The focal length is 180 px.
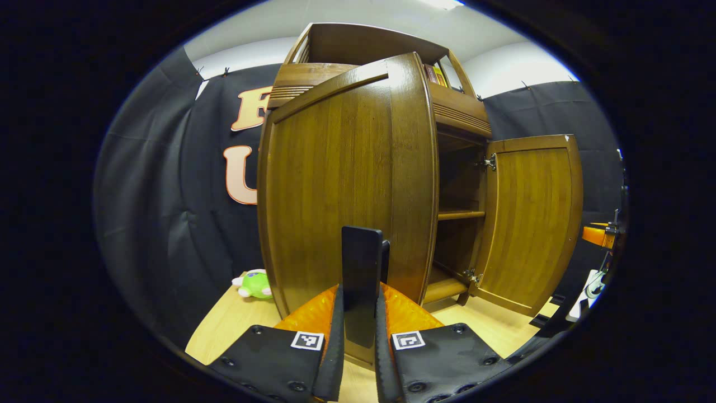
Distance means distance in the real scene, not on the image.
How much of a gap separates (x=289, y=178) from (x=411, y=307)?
0.728 feet

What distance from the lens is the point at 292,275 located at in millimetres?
249

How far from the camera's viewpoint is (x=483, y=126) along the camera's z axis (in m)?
0.359

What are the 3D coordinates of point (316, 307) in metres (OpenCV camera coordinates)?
(-0.024, 0.071, 0.091)

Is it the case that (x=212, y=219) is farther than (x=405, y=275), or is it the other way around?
(x=212, y=219)

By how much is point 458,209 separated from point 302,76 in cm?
55.3

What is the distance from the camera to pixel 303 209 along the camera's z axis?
0.216 meters

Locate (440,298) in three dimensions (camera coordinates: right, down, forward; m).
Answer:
(0.238, 0.305, 0.404)

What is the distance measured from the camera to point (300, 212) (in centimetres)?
22.0

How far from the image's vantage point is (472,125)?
1.153 feet

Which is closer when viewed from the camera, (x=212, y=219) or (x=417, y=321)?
(x=417, y=321)

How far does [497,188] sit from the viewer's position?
14.24 inches

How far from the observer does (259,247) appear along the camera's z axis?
2.595ft

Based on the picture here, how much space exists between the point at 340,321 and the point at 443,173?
25.85 inches

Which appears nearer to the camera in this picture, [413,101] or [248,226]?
[413,101]

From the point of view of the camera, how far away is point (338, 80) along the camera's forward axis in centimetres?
16.9

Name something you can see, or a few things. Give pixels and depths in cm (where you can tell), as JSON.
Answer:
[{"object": "shelf", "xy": [460, 214], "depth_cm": 38.7}, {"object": "light wood floor", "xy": [224, 324]}, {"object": "green plush toy", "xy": [254, 284], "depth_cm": 48.6}, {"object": "shoe cabinet", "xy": [447, 117], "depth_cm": 33.4}]

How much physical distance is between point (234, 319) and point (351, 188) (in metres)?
0.584
